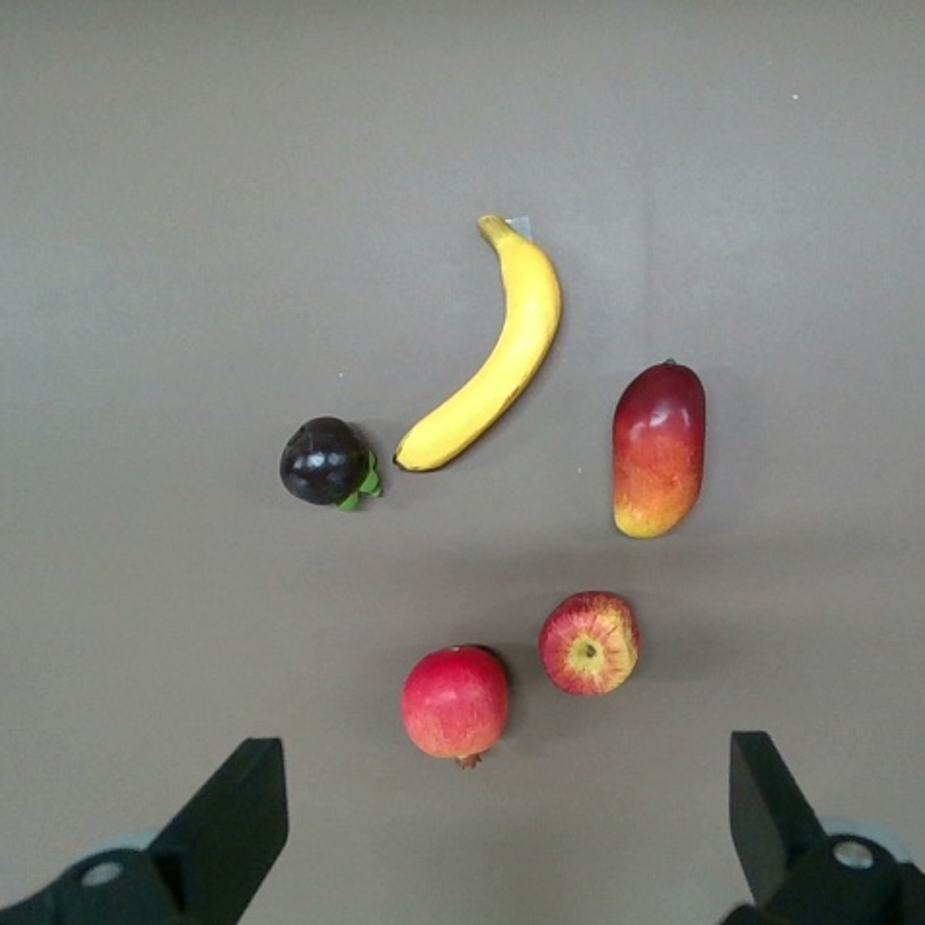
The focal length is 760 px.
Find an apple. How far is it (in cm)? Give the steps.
Location: (589, 634)
Endpoints: (589, 591), (589, 694)
Apparent size = 694 - 591 = 103 px
Real size: about 6.9 cm
Depth = focal length * real size / apparent size = 760 * 6.9 / 103 = 50.9 cm
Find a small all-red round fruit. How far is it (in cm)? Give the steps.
Location: (457, 696)
Endpoints: (455, 648), (455, 760)
Apparent size = 760 - 648 = 112 px
Real size: about 7.7 cm
Depth = focal length * real size / apparent size = 760 * 7.7 / 112 = 52.2 cm
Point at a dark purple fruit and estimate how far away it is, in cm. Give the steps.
Location: (327, 457)
Endpoints: (292, 495), (356, 431)
Apparent size = sqrt((356 - 292)^2 + (495 - 431)^2) = 91 px
Real size: about 6.1 cm
Depth = focal length * real size / apparent size = 760 * 6.1 / 91 = 50.9 cm
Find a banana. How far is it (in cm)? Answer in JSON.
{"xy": [473, 409], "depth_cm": 51.8}
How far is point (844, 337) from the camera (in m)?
0.526
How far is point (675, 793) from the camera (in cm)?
57.6
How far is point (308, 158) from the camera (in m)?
0.540
